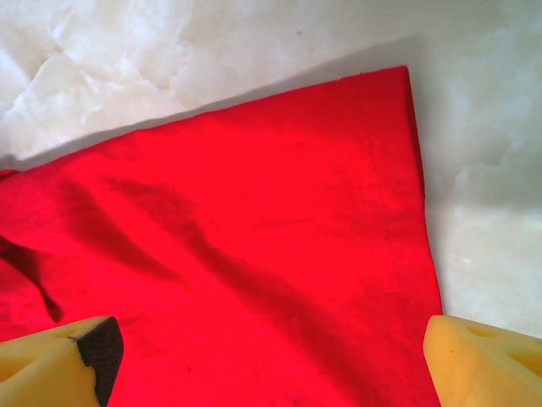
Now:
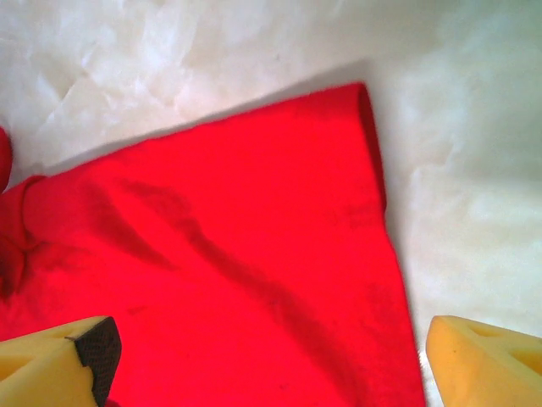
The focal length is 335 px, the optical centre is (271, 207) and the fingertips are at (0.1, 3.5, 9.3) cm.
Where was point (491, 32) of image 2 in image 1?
out of view
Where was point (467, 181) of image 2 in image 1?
[525, 184]
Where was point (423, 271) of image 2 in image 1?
[463, 284]
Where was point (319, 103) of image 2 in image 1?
[351, 90]
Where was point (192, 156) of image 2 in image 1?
[194, 150]
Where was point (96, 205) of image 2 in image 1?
[78, 206]
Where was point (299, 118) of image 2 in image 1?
[327, 107]
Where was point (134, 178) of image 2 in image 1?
[123, 175]
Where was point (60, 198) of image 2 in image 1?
[36, 198]
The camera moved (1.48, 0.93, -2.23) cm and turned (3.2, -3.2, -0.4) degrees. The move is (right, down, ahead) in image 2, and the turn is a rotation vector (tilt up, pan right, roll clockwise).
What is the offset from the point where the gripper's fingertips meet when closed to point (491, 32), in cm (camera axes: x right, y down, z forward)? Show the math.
Same point in image 1: out of view, so can't triangulate
Estimated depth ≈ 11.5 cm
Right of the camera ≈ 7.7 cm
Down from the camera ≈ -6.1 cm
From the fingertips = (right, down, depth) - fingertips = (7.7, -6.1, 11.5) - (0.1, 3.5, 9.3) = (7.6, -9.6, 2.2) cm
Between the fingers? no
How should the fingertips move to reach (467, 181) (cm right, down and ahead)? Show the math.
Same point in image 1: (525, 184)
Lens distortion: small
Without the rotation = (525, 184) rotated by (-3.2, 3.2, 0.4) degrees = (555, 204)
Parallax in x = 555 - 467 = 88 px
Pixels from centre = 555 - 271 = 284 px
Depth = (focal length × move right - pixels from centre × move ahead) / parallax = (335 × 1.48 - 284 × (-2.23)) / 88 = (495.8 - (-633.32)) / 88 = 1129.12 / 88 = 12.8 cm
Right of the camera = (x - centre x) × depth / focal length = (467 - 271) × 12.8 / 335 = 7.5 cm
Down from the camera = (y - centre y) × depth / focal length = (181 - 207) × 12.8 / 335 = -1.0 cm
From the fingertips = (right, down, depth) - fingertips = (7.5, -1.0, 12.8) - (0.1, 3.5, 9.3) = (7.4, -4.5, 3.5) cm
Between the fingers? no
